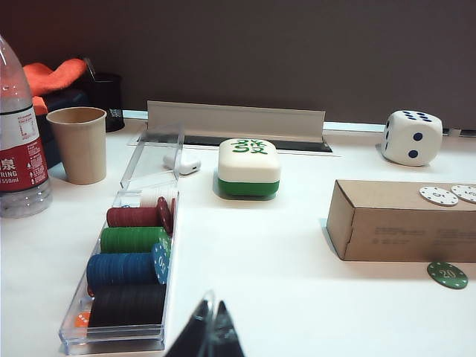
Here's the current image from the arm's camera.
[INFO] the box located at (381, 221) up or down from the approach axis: Down.
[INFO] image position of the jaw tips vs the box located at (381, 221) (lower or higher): Lower.
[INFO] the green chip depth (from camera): 0.356 m.
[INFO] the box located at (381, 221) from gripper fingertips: 0.293 m.
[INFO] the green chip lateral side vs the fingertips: Right.
